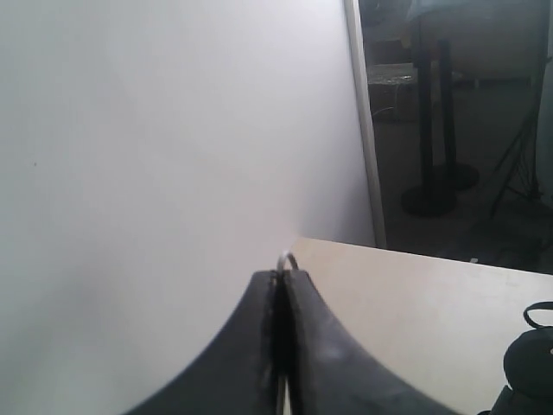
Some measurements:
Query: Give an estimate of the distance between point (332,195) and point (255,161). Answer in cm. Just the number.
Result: 47.4
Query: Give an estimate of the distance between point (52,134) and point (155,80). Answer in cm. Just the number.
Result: 21.1
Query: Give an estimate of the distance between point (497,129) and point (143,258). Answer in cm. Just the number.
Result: 325.6
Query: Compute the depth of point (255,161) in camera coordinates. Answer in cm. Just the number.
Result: 101.7
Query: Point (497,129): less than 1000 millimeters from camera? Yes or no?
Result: no
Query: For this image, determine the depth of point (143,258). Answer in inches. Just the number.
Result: 29.5
